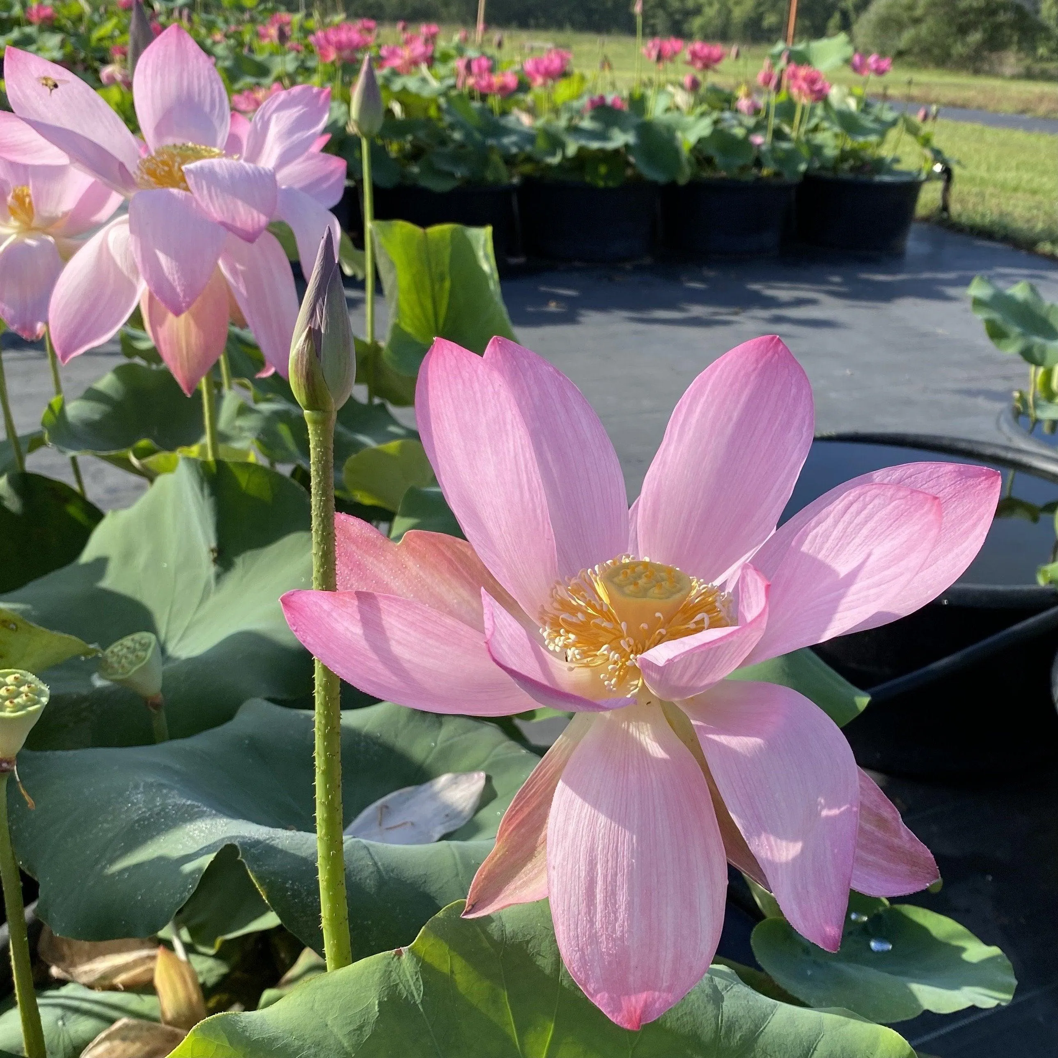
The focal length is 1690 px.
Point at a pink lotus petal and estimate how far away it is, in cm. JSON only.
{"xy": [636, 866], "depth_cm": 55.1}
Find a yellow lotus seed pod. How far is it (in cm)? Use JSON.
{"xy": [134, 664], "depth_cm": 81.8}
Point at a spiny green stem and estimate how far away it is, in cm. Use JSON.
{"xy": [326, 703], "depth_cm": 57.9}
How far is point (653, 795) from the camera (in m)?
0.570
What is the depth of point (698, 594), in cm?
65.5
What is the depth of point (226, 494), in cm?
110.6
